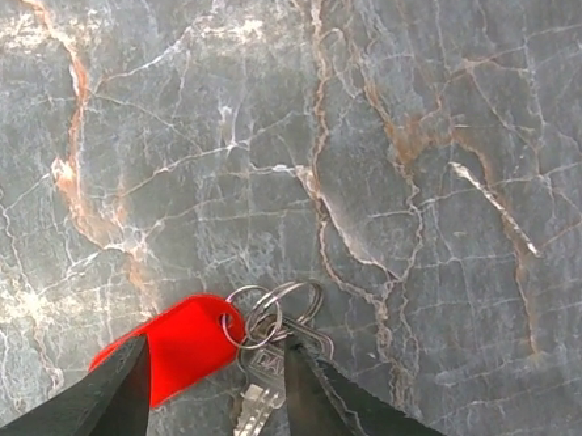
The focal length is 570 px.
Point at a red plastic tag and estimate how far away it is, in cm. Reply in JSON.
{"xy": [192, 350], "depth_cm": 15.3}
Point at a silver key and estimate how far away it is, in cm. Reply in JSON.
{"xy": [261, 360], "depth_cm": 16.0}
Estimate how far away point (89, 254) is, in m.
0.16
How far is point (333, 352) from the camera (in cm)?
15.8
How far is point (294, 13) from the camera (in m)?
0.14
